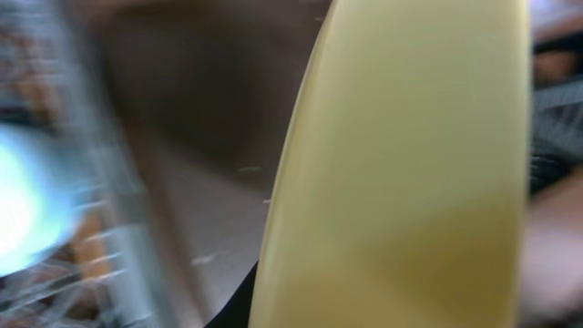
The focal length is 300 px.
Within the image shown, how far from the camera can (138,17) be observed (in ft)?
1.089

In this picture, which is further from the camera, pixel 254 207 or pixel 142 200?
pixel 254 207

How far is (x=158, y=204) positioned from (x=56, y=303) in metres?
0.114

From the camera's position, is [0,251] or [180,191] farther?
[180,191]

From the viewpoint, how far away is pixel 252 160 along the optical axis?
334 millimetres

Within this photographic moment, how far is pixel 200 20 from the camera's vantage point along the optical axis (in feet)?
1.151

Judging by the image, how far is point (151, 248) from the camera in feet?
0.810

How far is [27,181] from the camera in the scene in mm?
197

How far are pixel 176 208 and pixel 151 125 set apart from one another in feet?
0.302

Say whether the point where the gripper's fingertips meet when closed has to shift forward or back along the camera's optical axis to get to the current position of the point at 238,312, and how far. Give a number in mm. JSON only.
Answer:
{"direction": "back", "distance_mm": 37}

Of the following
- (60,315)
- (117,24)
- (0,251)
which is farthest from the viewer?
(117,24)

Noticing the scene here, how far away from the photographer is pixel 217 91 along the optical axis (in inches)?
13.34

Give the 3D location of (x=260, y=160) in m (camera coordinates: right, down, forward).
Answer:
(-0.037, -0.004, 0.336)

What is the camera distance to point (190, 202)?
1.012ft

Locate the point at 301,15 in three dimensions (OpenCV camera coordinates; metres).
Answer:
(0.011, -0.197, 0.391)

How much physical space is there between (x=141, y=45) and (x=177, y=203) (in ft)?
0.595

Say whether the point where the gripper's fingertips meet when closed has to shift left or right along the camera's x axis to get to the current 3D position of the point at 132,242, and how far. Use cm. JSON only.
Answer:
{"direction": "left", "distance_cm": 11.3}

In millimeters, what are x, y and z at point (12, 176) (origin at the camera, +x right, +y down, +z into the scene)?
(-188, 8, 196)

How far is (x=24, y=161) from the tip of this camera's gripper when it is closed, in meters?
0.213

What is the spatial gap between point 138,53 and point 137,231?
20.8cm

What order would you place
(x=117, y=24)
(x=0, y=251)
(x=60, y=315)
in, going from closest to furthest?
(x=0, y=251) → (x=60, y=315) → (x=117, y=24)

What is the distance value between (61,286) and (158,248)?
87 millimetres

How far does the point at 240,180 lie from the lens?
1.069 ft

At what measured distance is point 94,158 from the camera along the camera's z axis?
8.27 inches

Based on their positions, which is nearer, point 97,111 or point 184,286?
point 97,111

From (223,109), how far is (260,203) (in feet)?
0.374

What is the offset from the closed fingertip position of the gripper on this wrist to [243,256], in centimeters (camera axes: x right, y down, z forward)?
(-5.2, 6.3, 21.6)
